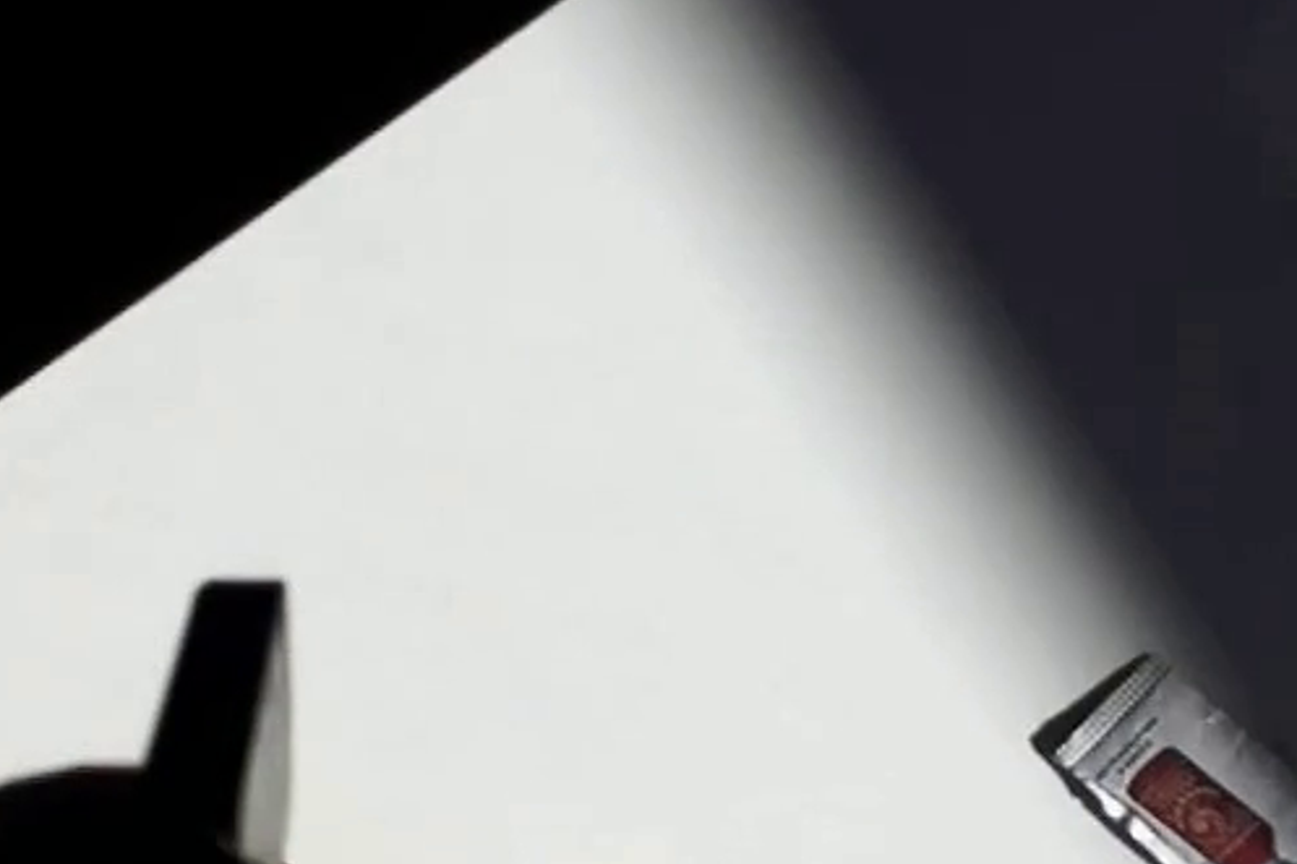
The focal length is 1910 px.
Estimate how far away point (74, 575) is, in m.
0.499
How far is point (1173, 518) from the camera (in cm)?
43.7
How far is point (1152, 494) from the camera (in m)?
0.437
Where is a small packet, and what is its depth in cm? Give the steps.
Pixel: (1149, 753)
Endpoints: (1150, 861), (1259, 745)
Size in pixels = sqrt((1259 - 1150)^2 + (861 - 745)^2) = 159 px
Physical size: about 3.8 cm
Depth = focal length * physical size / size in pixels = 1910 * 3.8 / 159 = 45.6 cm
